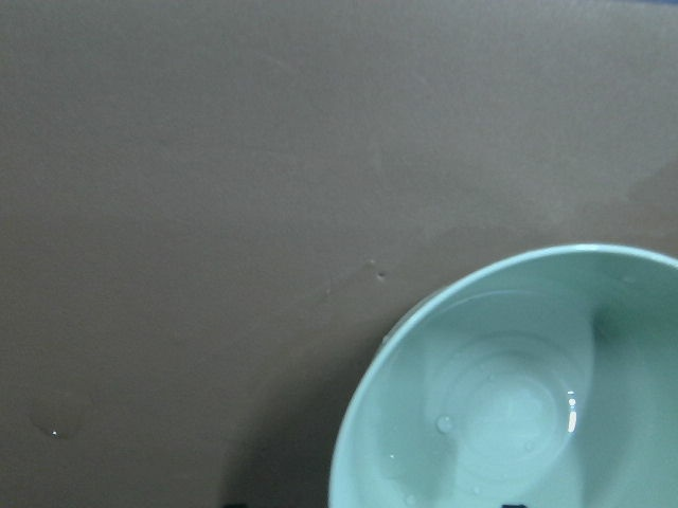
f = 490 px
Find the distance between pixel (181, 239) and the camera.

I'd say 152mm.

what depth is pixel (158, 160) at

Pixel (158, 160) sits about 150mm away.

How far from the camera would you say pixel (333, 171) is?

Looks like 153mm.

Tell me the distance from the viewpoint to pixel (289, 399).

I'd estimate 158mm.

